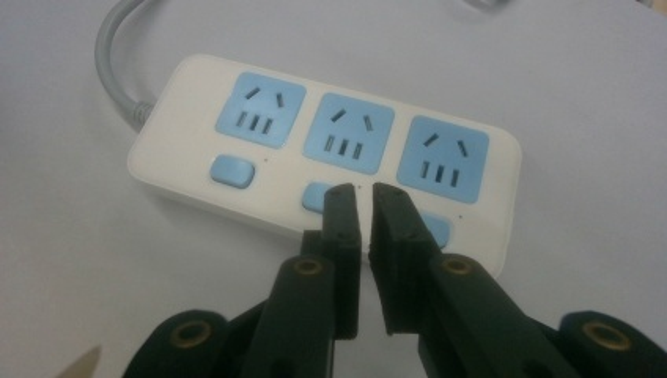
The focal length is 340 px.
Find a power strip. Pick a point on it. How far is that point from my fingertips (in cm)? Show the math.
Where the fingertips would meet: pixel (359, 208), depth: about 11.2 cm
Power strip: pixel (258, 136), depth: about 15.2 cm
Ahead = object depth - fingertip depth = 15.2 - 11.2 = 4.0 cm
Right of the fingertips: about -4.2 cm
Down from the fingertips: about -3.0 cm
Total distance = sqrt(ahead^2 + right^2 + down^2) = sqrt(4.0^2 + (-4.2)^2 + (-3.0)^2) = 6.5 cm
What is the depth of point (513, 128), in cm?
18.2
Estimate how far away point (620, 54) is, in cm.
19.5
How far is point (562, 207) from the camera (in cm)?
16.7
